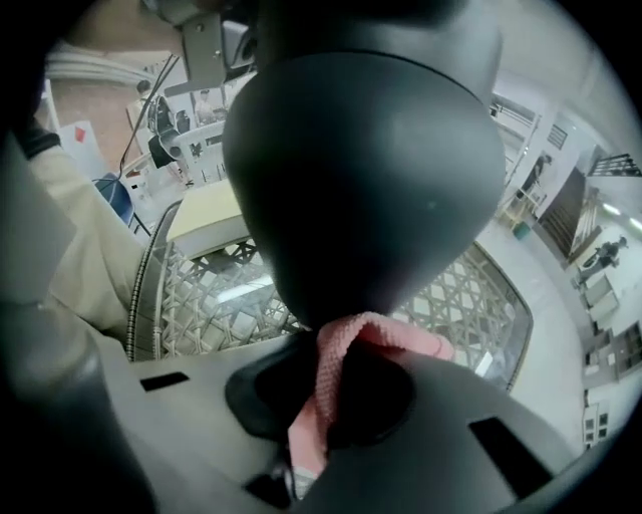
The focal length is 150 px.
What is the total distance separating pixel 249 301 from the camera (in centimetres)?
16.9

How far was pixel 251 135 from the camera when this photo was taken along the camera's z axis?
0.093 meters

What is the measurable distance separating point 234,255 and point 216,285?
0.168 ft

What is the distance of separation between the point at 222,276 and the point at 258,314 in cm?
7.8

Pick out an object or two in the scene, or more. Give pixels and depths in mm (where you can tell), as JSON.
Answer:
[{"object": "pink cloth", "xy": [330, 377]}, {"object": "dark kettle", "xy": [360, 151]}, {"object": "lattice table", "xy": [217, 292], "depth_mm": 171}]

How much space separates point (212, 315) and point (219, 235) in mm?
106

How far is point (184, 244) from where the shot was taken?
0.538 ft

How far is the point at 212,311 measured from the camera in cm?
15.5

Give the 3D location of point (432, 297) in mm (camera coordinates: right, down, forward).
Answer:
(149, 55, 179)

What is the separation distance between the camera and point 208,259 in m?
0.195

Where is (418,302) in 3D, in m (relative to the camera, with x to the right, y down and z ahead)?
(0.123, 0.059, 0.175)

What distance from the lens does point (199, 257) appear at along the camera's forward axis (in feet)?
0.637

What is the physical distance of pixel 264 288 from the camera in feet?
0.595

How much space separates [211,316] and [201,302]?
2.6cm

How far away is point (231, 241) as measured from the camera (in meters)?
0.202
